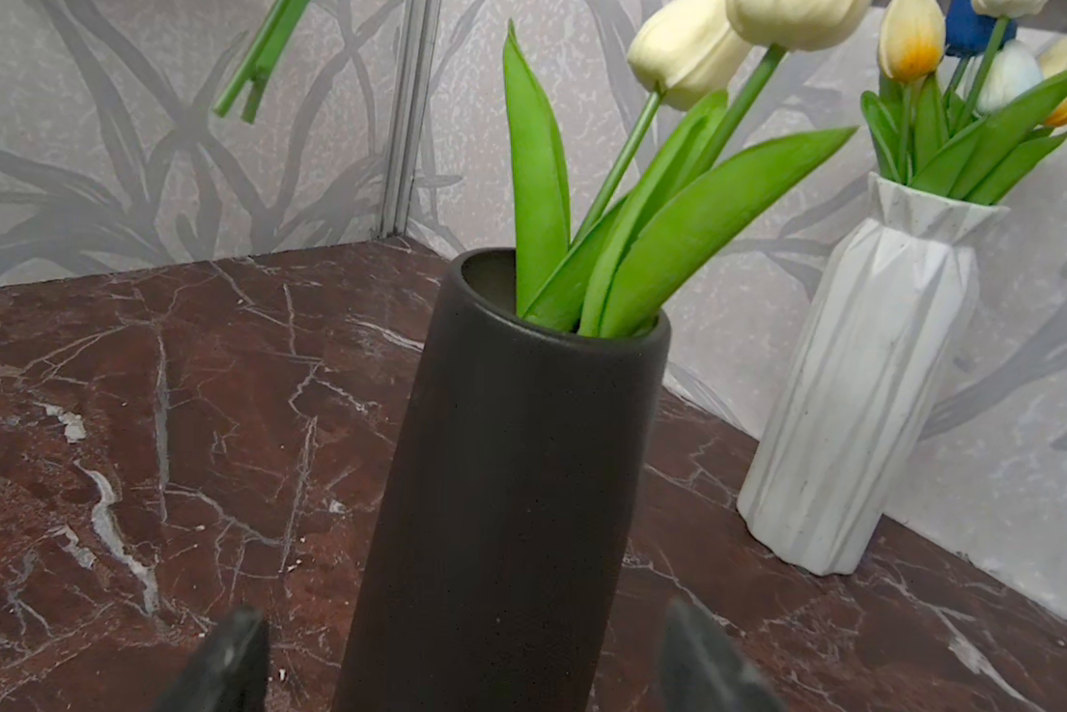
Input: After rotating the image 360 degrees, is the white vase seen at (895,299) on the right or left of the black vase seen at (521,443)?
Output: Right.
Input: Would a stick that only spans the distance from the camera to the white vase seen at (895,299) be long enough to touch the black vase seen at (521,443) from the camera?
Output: Yes.
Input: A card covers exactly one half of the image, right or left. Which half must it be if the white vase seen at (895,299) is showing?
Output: Left.
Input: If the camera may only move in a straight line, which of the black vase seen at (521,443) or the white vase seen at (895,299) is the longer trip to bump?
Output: The white vase.
